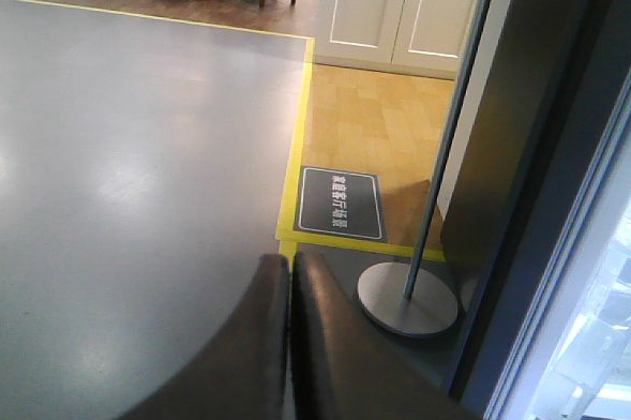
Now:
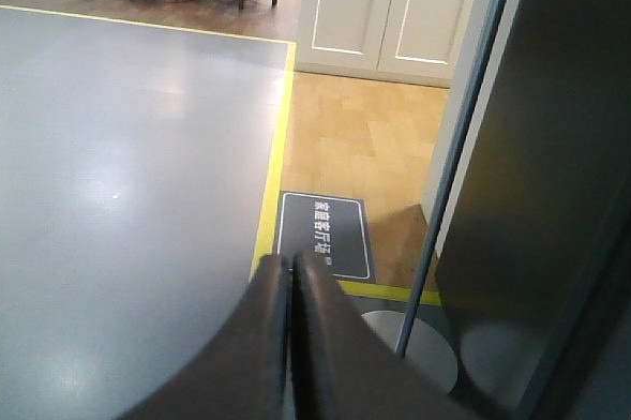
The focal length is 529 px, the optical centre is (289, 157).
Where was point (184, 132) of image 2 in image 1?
[213, 115]
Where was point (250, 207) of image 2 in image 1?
[274, 178]
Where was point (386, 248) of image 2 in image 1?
[396, 215]
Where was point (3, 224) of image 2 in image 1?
[58, 187]
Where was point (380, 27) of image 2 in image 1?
[395, 22]
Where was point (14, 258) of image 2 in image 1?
[70, 214]
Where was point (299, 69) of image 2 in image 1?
[317, 61]
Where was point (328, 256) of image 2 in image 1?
[344, 220]
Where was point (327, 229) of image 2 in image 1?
[343, 198]
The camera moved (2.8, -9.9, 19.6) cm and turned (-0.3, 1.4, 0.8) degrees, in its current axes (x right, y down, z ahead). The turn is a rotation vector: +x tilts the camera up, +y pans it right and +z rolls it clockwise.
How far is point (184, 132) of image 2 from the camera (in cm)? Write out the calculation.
Same point in image 1: (213, 115)
Lens distortion: small
Without the rotation = (213, 115) rotated by (0.3, -1.4, -0.8) degrees = (199, 113)
Shift in y = 113 − 132 = -19 px
Pixels from centre = 113 − 157 = -44 px
Depth = (focal length × move down − pixels from centre × move ahead) / shift = (529 × (-9.9) − (-44) × 19.6) / (-19) = (-5237.1 − (-862.4)) / (-19) = -4374.7 / (-19) = 230.2 cm
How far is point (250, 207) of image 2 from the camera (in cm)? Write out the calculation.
Same point in image 1: (274, 178)
Lens distortion: small
Without the rotation = (274, 178) rotated by (0.3, -1.4, -0.8) degrees = (261, 176)
Shift in y = 176 − 207 = -31 px
Pixels from centre = 176 − 157 = 19 px
Depth = (focal length × move down − pixels from centre × move ahead) / shift = (529 × (-9.9) − 19 × 19.6) / (-31) = (-5237.1 − 372.4) / (-31) = -5609.5 / (-31) = 181.0 cm
